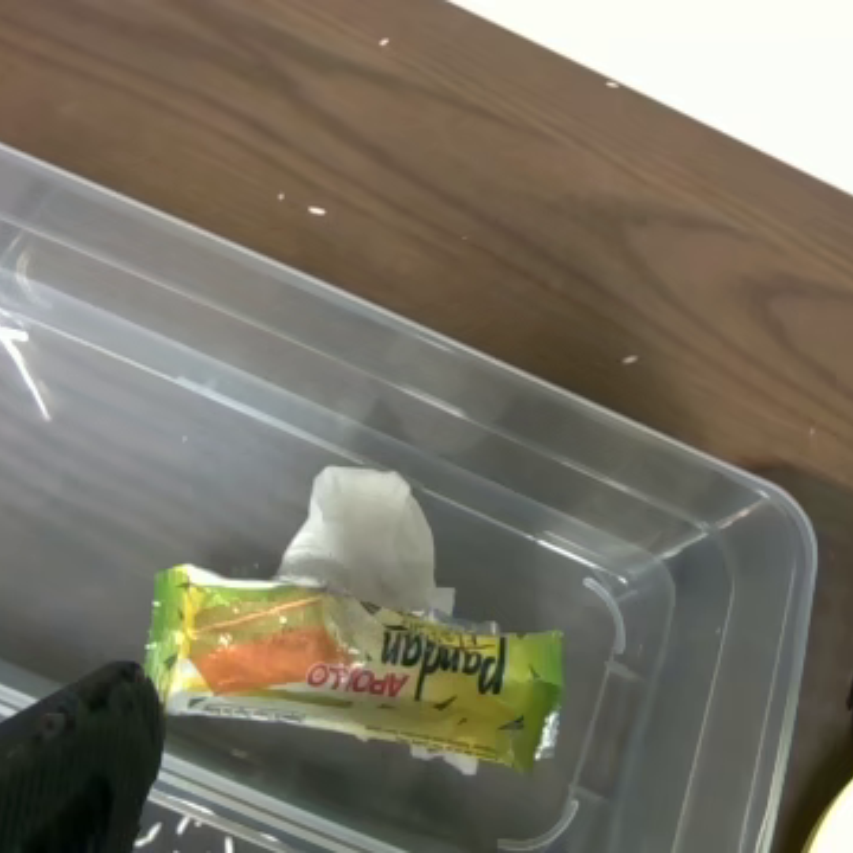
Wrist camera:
can u tell if the green-and-orange wrapper near [271, 650] is left or right of gripper
Answer: left
How far forward, along the gripper's axis, is the green-and-orange wrapper near [271, 650] from the tips of the jaws? I need it in mm.
Answer: 116 millimeters
